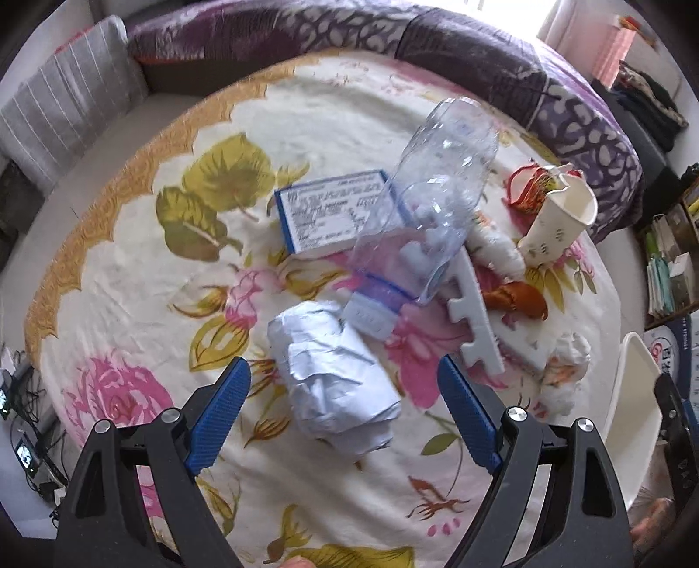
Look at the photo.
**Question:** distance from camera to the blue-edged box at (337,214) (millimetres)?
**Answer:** 186 mm.

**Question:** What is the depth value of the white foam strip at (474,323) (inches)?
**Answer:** 6.3 in.

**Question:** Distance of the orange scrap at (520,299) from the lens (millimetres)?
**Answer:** 165 mm.

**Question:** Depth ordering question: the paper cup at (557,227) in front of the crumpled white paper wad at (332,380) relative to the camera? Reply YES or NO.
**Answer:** NO.

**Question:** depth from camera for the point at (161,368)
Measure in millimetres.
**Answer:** 154 mm.

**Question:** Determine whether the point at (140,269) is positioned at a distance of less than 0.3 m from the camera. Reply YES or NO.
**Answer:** YES.

